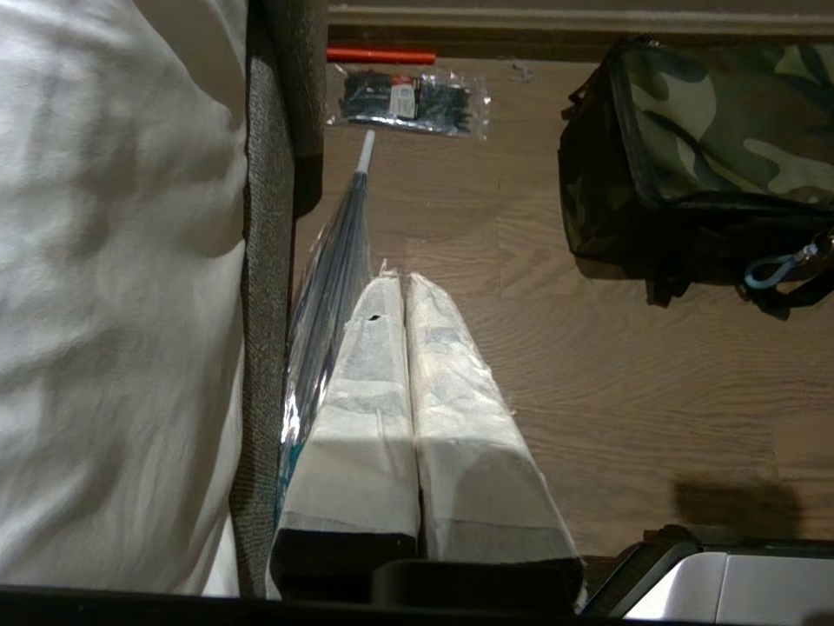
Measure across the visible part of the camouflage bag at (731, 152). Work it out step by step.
Actual span: about 27.1 cm
Opposite edges: (728, 282), (734, 46)
Span in the image = sqrt((734 - 728)^2 + (282 - 46)^2) = 236 px
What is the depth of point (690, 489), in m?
0.64
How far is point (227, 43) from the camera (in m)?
0.30
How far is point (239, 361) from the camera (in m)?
0.34
